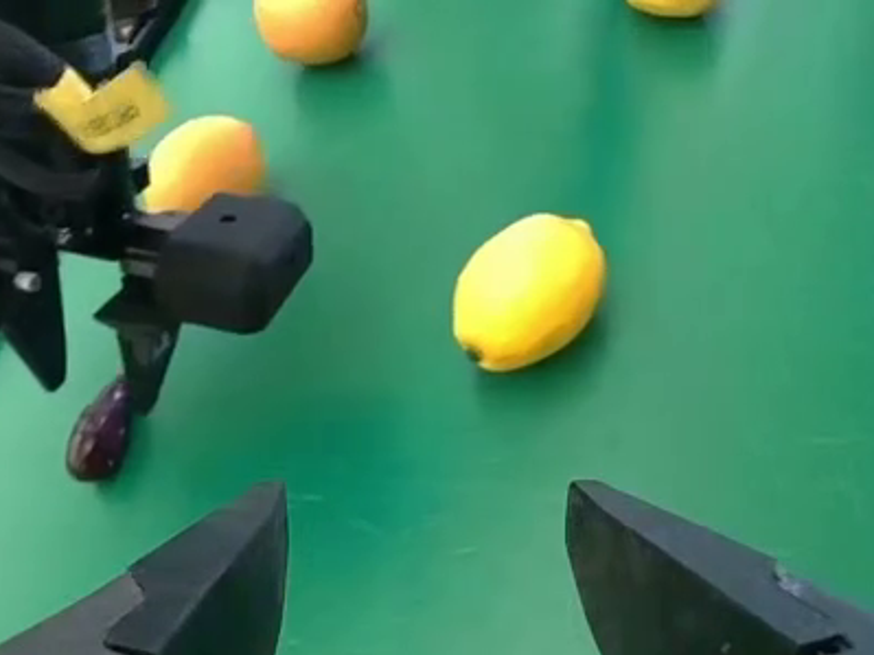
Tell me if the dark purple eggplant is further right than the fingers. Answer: no
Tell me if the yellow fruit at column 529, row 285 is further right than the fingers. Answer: yes
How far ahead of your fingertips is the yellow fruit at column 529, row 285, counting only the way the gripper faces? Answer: 6.4 inches
